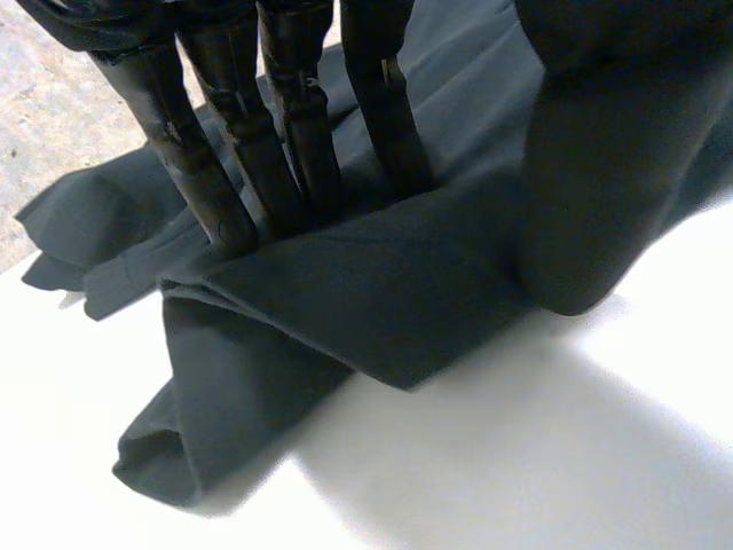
the spot at (102, 99) depth: 53.9 centimeters.
depth of the spot at (112, 107): 54.7 centimeters.
lens-to-spot at (49, 150) distance: 52.9 centimeters.
the spot at (97, 144) z-depth: 55.1 centimeters.
lens-to-spot at (9, 240) distance: 53.4 centimeters.
the spot at (67, 92) distance from viewpoint: 52.0 centimeters.
distance from the spot at (97, 144) to the spot at (102, 99): 5.5 centimeters.
